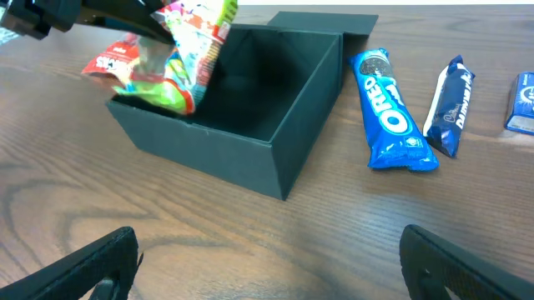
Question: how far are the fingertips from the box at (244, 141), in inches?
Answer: Distance is 4.9 in.

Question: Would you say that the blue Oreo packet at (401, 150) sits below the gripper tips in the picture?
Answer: No.

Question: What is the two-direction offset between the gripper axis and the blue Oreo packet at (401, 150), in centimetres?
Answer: To center the blue Oreo packet at (401, 150) on the tool axis, the gripper moves 12.1 cm to the right and 3.0 cm down.

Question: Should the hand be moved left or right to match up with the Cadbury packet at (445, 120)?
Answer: Looks like right.

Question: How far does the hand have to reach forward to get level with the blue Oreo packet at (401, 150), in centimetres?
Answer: Roughly 14.7 cm.

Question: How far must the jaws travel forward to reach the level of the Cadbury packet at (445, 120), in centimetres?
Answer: The Cadbury packet at (445, 120) is 17.8 cm ahead.

